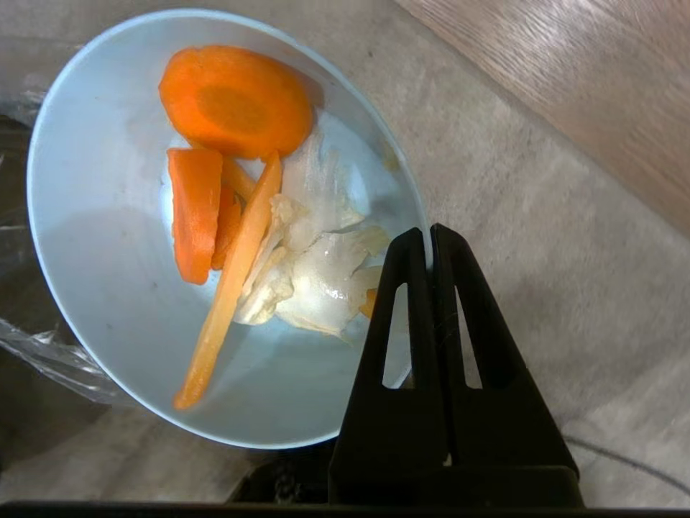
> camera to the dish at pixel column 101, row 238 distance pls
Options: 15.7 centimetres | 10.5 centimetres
15.7 centimetres
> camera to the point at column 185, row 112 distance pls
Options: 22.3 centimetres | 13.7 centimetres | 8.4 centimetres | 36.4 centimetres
13.7 centimetres
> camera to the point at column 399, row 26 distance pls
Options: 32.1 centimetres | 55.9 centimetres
55.9 centimetres
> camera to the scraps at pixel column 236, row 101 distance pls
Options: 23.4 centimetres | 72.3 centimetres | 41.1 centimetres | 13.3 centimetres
13.3 centimetres
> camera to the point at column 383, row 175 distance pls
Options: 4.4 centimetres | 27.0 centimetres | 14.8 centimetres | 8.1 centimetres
14.8 centimetres
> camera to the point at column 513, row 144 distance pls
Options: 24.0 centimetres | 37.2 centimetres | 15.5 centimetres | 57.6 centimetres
57.6 centimetres
